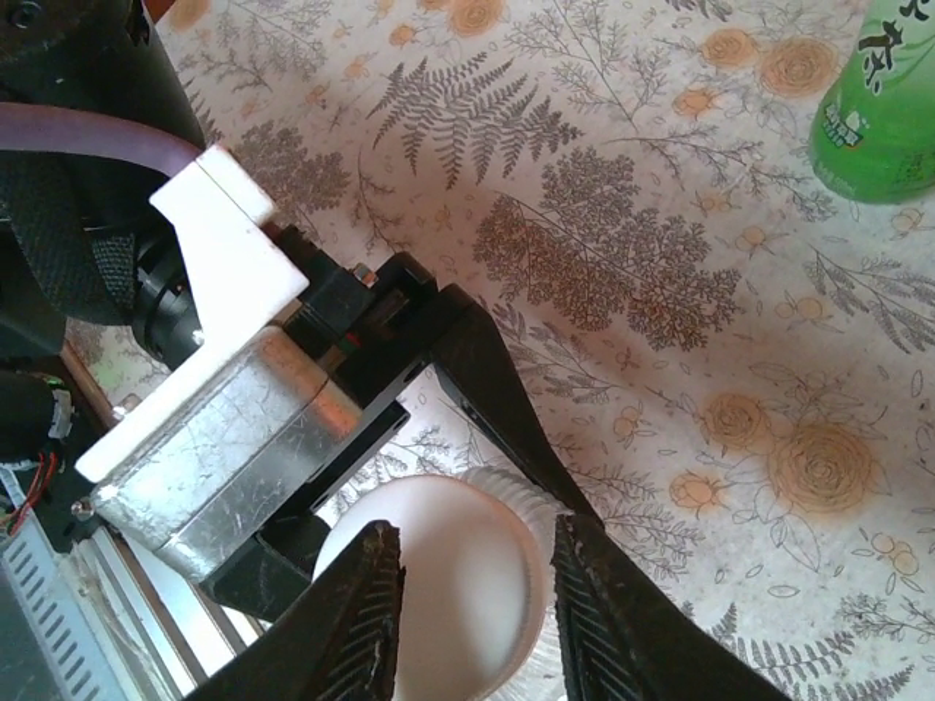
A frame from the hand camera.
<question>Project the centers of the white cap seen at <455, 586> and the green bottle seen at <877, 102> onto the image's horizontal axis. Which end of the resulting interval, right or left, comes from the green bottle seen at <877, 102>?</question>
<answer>right</answer>
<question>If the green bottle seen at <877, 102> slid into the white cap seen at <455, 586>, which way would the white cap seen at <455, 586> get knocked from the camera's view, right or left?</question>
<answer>left</answer>
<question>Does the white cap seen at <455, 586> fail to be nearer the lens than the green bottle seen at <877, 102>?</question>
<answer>no</answer>
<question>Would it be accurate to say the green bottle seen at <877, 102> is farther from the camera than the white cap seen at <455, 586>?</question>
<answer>yes</answer>
